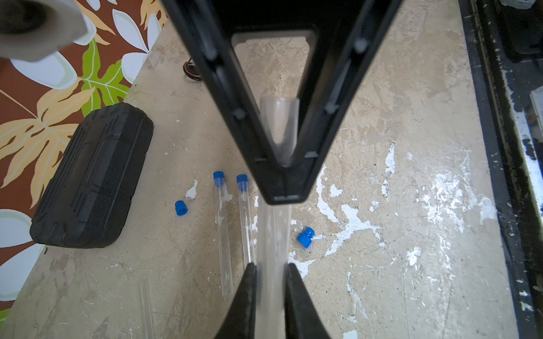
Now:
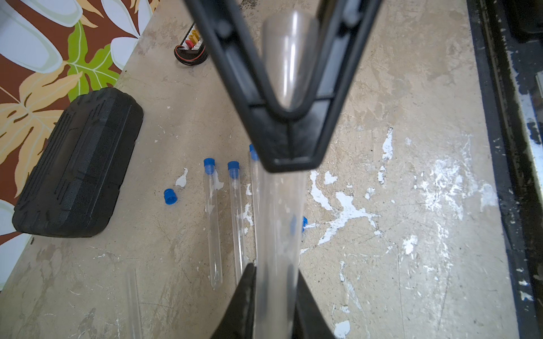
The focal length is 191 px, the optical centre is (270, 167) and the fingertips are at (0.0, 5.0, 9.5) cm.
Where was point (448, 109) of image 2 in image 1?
[447, 125]
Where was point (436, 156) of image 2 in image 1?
[437, 170]
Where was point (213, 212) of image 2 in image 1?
[223, 223]
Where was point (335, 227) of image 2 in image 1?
[341, 239]
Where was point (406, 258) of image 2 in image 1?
[410, 270]
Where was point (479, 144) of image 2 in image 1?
[478, 159]
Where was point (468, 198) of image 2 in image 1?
[468, 211]
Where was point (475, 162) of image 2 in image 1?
[474, 177]
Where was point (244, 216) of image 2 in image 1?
[253, 228]
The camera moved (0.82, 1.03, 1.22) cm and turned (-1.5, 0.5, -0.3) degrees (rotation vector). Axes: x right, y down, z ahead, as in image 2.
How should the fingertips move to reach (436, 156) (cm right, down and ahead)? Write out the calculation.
Same point in image 1: (437, 170)
Lens distortion: small
Without the rotation = (437, 170) rotated by (1.5, -0.5, 0.3) degrees = (434, 166)
Shift in y = 166 - 156 = 10 px
Pixels from centre = 166 - 167 = -1 px
Depth = (focal length · move down - pixels from centre · move ahead) / shift = (191 · 1.03 - (-1) · 1.22) / 10 = (196.73 - (-1.22)) / 10 = 197.95 / 10 = 19.8 cm
Right of the camera = (x - centre x) · depth / focal length = (436 - 270) · 19.8 / 191 = 17.2 cm
Down from the camera = (y - centre y) · depth / focal length = (156 - 167) · 19.8 / 191 = -1.1 cm
Offset = (right, down, depth) - fingertips = (17.2, -1.1, 19.8) - (0.0, 5.0, 9.5) = (17.2, -6.1, 10.3) cm
Is that point where the fingertips would close? no
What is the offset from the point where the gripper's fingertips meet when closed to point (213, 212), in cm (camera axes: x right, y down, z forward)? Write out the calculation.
Same point in image 1: (223, 223)
Lens distortion: small
Without the rotation = (223, 223) rotated by (1.5, -0.5, 0.3) degrees = (221, 217)
Shift in x = 221 - 213 = 8 px, too small to triangulate
Depth ≈ 26.7 cm
Right of the camera ≈ -8.0 cm
Down from the camera ≈ 5.9 cm
Offset = (right, down, depth) - fingertips = (-8.0, 5.9, 26.7) - (0.0, 5.0, 9.5) = (-8.0, 0.9, 17.2) cm
Is that point where the fingertips would close? no
